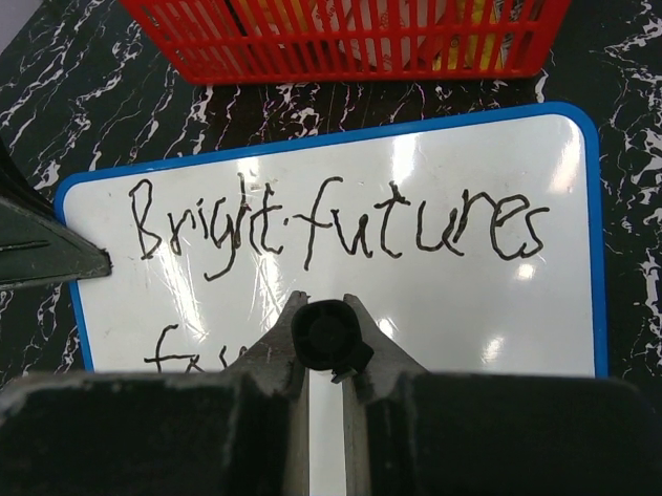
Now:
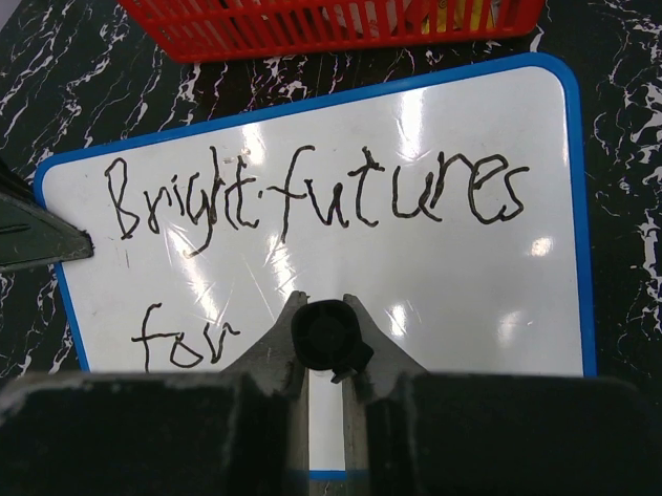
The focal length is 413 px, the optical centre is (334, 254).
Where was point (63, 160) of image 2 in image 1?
[87, 179]
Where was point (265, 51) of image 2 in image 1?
[279, 78]
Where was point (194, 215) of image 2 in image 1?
[218, 239]
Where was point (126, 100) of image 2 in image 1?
[137, 117]
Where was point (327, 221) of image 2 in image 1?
[352, 251]
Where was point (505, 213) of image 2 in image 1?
[525, 250]
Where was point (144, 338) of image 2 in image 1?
[157, 359]
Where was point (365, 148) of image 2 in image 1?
[392, 182]
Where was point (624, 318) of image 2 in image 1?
[629, 353]
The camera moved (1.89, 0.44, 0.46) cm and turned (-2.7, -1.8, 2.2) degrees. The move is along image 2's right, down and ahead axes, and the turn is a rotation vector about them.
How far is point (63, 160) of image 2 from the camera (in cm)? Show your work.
Same point in image 1: (87, 179)
Lens distortion: small
Corrected for the turn = (87, 179) rotated by (2.7, 1.8, -2.2) degrees = (99, 170)
Disparity in x = 99 − 63 = 36 px
Pixels from centre = 99 − 334 = -235 px
Depth = (focal length × move right − pixels from centre × move ahead) ÷ disparity = (413 × 1.89 − (-235) × 0.46) ÷ 36 = (780.57 − (-108.1)) ÷ 36 = 888.67 ÷ 36 = 24.7 cm
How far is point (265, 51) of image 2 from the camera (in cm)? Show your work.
Same point in image 1: (279, 78)
Lens distortion: small
Corrected for the turn = (279, 78) rotated by (2.7, 1.8, -2.2) degrees = (284, 57)
Disparity in x = 284 − 265 = 19 px
Pixels from centre = 284 − 334 = -50 px
Depth = (focal length × move right − pixels from centre × move ahead) ÷ disparity = (413 × 1.89 − (-50) × 0.46) ÷ 19 = (780.57 − (-23)) ÷ 19 = 803.57 ÷ 19 = 42.3 cm
